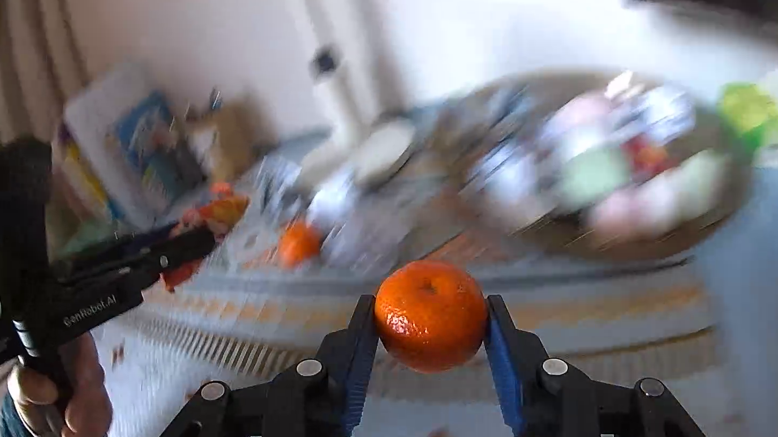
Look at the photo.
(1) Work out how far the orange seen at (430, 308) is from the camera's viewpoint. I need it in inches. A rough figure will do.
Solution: 4 inches
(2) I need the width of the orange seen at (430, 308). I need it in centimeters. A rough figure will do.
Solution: 4 centimeters
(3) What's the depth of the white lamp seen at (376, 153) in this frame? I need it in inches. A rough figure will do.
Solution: 15 inches
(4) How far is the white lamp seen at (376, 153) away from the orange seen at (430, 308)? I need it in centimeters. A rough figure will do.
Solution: 31 centimeters
